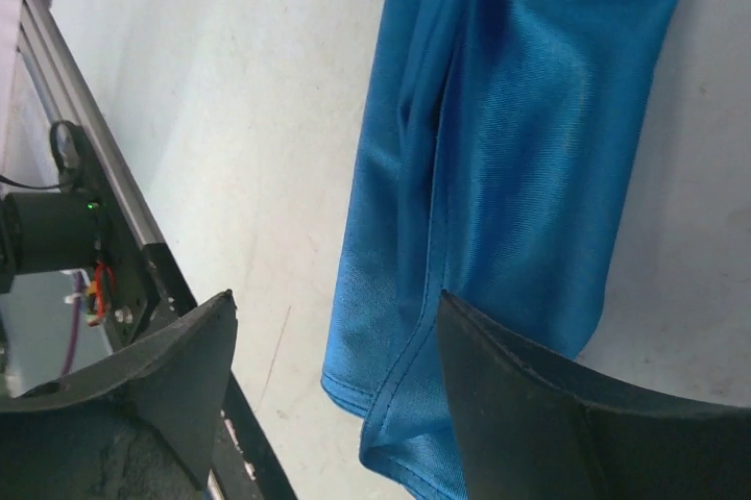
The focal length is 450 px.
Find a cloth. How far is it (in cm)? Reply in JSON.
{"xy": [512, 78], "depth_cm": 12.4}
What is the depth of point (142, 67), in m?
0.31
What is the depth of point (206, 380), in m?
0.11
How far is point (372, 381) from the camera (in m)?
0.18
